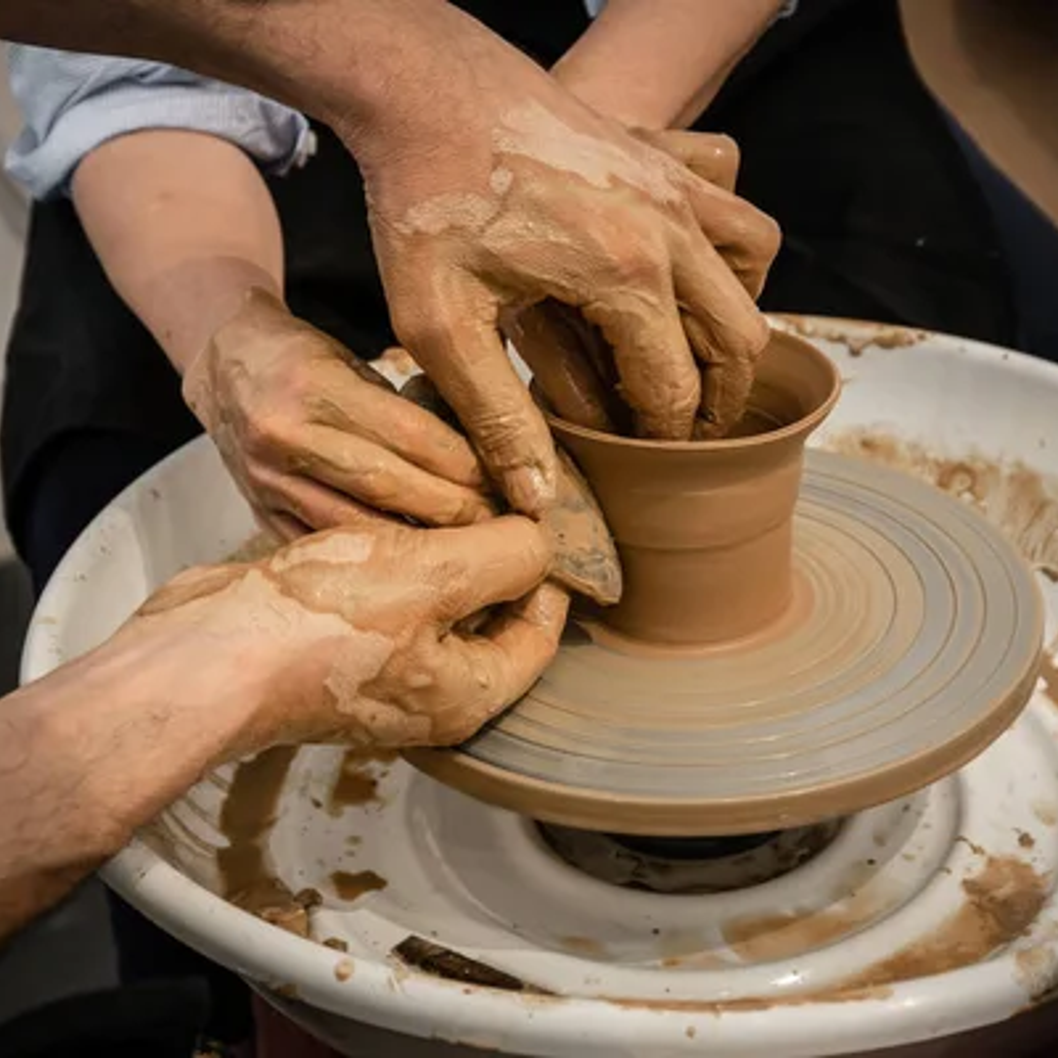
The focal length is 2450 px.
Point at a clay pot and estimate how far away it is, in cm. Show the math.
Pixel: (710, 509)
Edges: (633, 638), (805, 342)
Size in the image = sqrt((805 - 633)^2 + (638 - 342)^2) = 342 px
True size: about 12.5 cm
Depth = focal length * true size / size in the image = 2450 * 12.5 / 342 = 89.5 cm
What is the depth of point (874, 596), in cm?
93.9
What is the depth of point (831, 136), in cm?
119.0
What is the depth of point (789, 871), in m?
0.94
